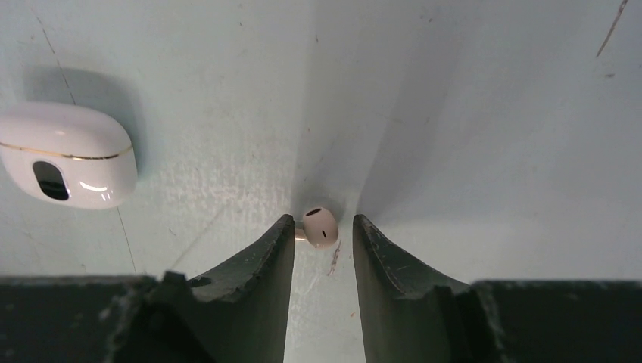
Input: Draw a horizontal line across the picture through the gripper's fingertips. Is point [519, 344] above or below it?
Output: below
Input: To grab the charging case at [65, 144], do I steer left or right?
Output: left
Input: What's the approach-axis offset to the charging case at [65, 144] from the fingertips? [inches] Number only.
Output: 0.4
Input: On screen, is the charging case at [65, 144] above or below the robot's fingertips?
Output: above
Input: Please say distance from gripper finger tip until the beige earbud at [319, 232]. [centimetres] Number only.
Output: 0.6
